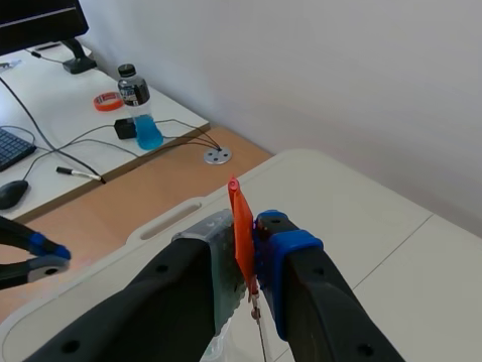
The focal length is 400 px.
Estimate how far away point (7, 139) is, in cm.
111.0
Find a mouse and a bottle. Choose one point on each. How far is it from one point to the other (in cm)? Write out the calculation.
Mouse: at (9, 195), depth ≈ 93.1 cm
Bottle: at (133, 87), depth ≈ 95.6 cm
Offset in the image plane ≈ 39.1 cm
Depth offset = 95.6 - 93.1 = 2.5 cm
Distance = √(offset in the image plane² + depth offset²) = √(39.1² + 2.5²) = 39.2 cm
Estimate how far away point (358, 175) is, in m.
0.64
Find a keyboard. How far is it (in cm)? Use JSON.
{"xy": [7, 149], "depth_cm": 107.8}
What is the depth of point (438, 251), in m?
0.53
